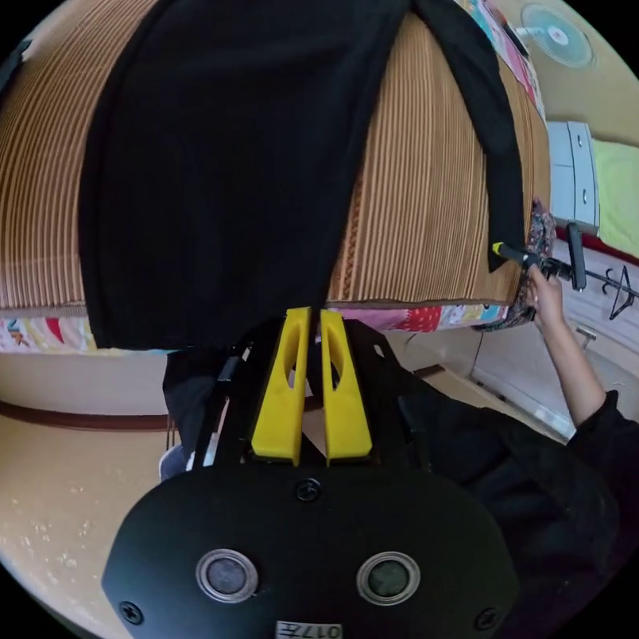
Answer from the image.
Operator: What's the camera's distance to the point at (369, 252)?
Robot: 22.6 centimetres.
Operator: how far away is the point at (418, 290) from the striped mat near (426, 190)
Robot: 13.0 centimetres.
